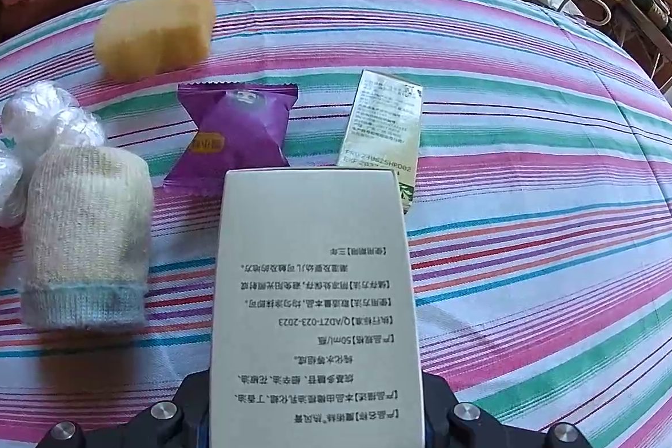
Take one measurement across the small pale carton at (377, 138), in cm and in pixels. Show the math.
Real size ≈ 3.0 cm
Edges: (346, 129), (419, 150)
Size in the image = sqrt((419 - 346)^2 + (150 - 129)^2) = 76 px
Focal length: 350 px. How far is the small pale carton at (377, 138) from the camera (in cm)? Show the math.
Distance from the camera = focal length * real size / size in the image = 350 * 3.0 / 76 = 13.8 cm
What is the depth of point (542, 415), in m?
0.12
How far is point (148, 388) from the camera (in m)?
0.12
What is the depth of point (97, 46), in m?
0.14
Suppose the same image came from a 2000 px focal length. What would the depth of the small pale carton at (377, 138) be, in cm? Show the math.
Distance from the camera = focal length * real size / size in the image = 2000 * 3.0 / 76 = 78.9 cm
